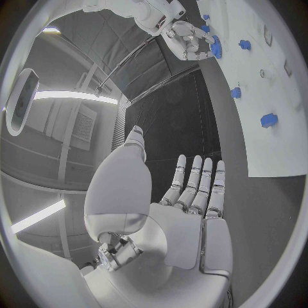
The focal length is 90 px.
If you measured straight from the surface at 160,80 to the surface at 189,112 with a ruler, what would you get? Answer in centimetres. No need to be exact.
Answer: 71cm
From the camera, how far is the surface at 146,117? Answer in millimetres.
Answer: 1152mm
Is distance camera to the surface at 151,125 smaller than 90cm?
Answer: no
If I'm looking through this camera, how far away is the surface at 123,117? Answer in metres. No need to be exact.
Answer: 1.66m
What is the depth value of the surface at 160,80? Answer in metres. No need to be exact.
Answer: 1.14m
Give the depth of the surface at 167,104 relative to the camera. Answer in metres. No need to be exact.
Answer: 0.96m
